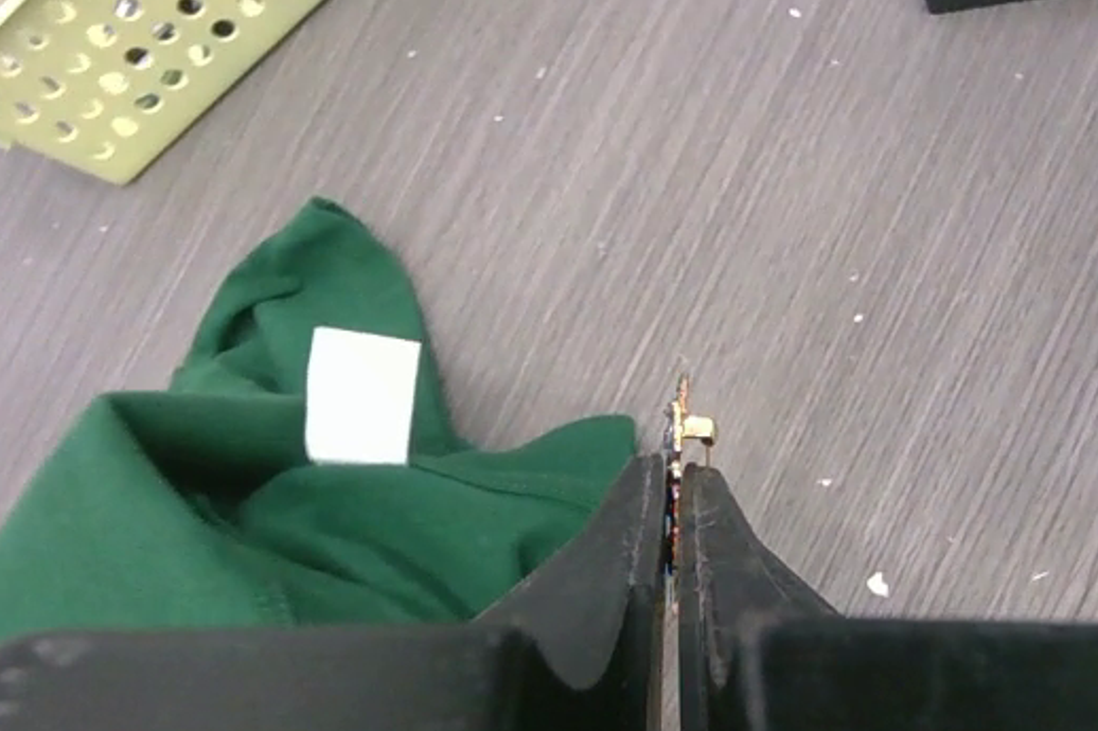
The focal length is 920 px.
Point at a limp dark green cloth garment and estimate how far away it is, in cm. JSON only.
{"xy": [181, 526], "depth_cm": 19.4}
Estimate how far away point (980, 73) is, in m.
0.25
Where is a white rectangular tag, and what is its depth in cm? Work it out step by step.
Location: (363, 363)
Edge pixels: (352, 462), (367, 334)
Apparent size = sqrt((367 - 352)^2 + (462 - 334)^2) = 129 px
True size: about 3.2 cm
Depth = focal length * true size / apparent size = 920 * 3.2 / 129 = 22.8 cm
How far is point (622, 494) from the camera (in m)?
0.13
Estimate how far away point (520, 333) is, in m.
0.29
